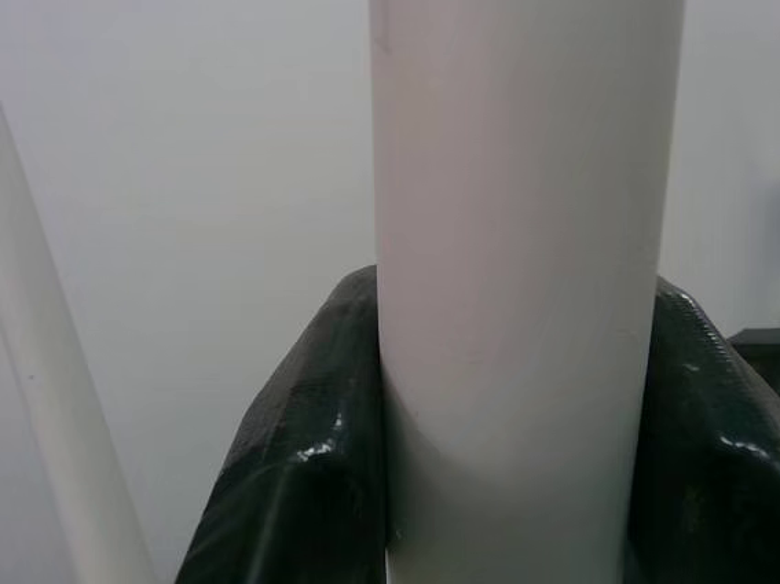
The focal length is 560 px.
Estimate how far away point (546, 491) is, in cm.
6.2
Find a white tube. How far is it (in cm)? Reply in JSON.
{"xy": [527, 37], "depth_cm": 5.4}
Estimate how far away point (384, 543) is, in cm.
6.3
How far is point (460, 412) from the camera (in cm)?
6.1
